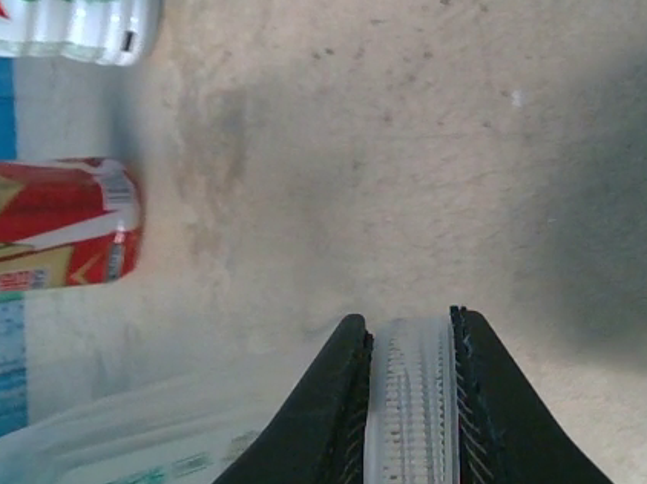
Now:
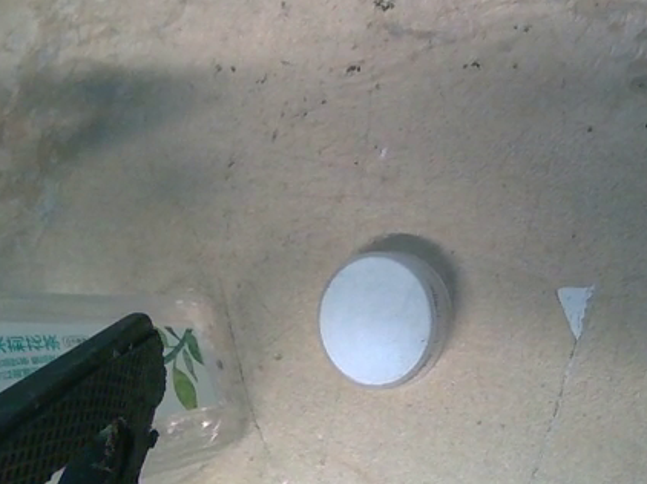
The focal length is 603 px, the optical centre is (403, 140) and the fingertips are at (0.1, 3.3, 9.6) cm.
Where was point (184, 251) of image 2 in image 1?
[340, 280]
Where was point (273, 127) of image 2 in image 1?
[384, 108]
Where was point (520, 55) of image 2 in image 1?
out of view
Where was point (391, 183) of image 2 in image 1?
[538, 139]
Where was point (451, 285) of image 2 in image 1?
out of view
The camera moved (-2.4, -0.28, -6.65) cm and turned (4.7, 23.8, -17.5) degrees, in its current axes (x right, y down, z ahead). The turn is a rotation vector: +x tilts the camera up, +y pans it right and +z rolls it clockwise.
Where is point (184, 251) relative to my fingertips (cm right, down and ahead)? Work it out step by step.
In image 1: (340, 280)
Lens distortion: small
Corrected for the turn = (340, 280) rotated by (-4.7, -23.8, 17.5) degrees = (-2, 287)
Shift in x = -2 − 184 = -186 px
Pixels from centre = -2 − 403 = -405 px
Depth = (focal length × move right − pixels from centre × move ahead) / shift = (603 × (-2.4) − (-405) × (-6.65)) / (-186) = (-1447.2 − 2693.25) / (-186) = -4140.45 / (-186) = 22.3 cm
Right of the camera = (x − centre x) × depth / focal length = (184 − 403) × 22.3 / 603 = -8.1 cm
Down from the camera = (y − centre y) × depth / focal length = (251 − 140) × 22.3 / 603 = 4.1 cm
Offset = (right, down, depth) − fingertips = (-8.1, 4.1, 22.3) − (0.1, 3.3, 9.6) = (-8.2, 0.8, 12.7) cm
Between the fingers? no
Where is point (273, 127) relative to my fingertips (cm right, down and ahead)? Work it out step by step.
In image 1: (384, 108)
Lens distortion: small
Corrected for the turn = (384, 108) rotated by (-4.7, -23.8, 17.5) degrees = (123, 111)
Shift in x = 123 − 273 = -150 px
Pixels from centre = 123 − 403 = -280 px
Depth = (focal length × move right − pixels from centre × move ahead) / shift = (603 × (-2.4) − (-280) × (-6.65)) / (-150) = (-1447.2 − 1862) / (-150) = -3309.2 / (-150) = 22.1 cm
Right of the camera = (x − centre x) × depth / focal length = (273 − 403) × 22.1 / 603 = -4.8 cm
Down from the camera = (y − centre y) × depth / focal length = (127 − 140) × 22.1 / 603 = -0.5 cm
Offset = (right, down, depth) − fingertips = (-4.8, -0.5, 22.1) − (0.1, 3.3, 9.6) = (-4.9, -3.8, 12.5) cm
Between the fingers? no
